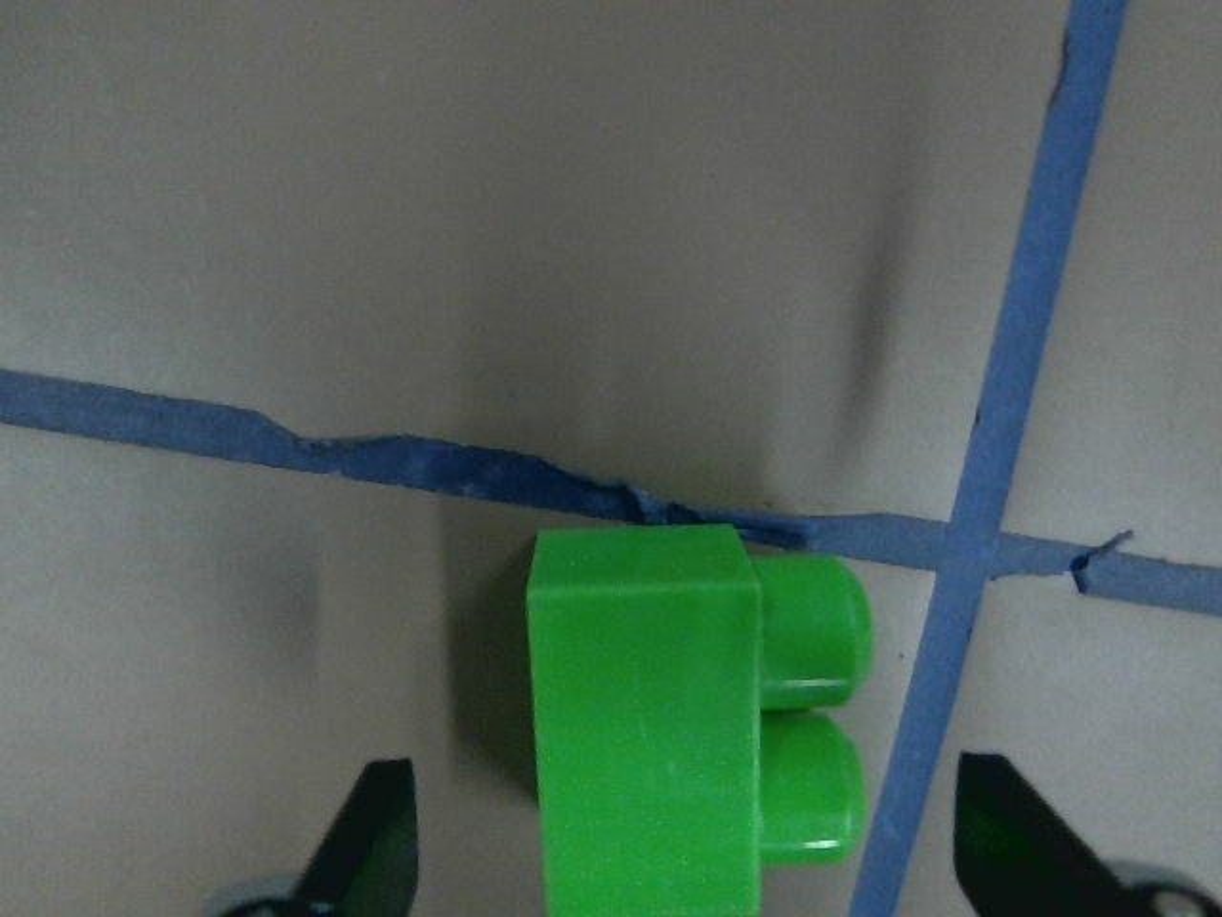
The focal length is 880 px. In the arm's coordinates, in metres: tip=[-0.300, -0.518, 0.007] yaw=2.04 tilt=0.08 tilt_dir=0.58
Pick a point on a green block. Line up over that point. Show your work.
Green block: pixel (680, 650)
Going straight down, the gripper lands at: (682, 784)
Gap right in the image ~ -0.002 m
Gap up in the image ~ 0.032 m
Image right, in the arm's axes = (cos(yaw), sin(yaw)) = (cos(2.04), sin(2.04)) = (-0.452, 0.892)
Image up, in the arm's axes = (-sin(yaw), cos(yaw)) = (-0.892, -0.452)
Move = gap right * image right + gap up * image up = -0.002 * (-0.452, 0.892) + 0.032 * (-0.892, -0.452) = (-0.028, -0.016) m
Goal = tip + move = (-0.300, -0.518) + (-0.028, -0.016) = (-0.328, -0.534) m
Distance to move = sqrt((-0.028)**2 + (-0.016)**2) = 0.032 m
Already lined up (within 0.02 m)? 0.032 >= 0.02, so no
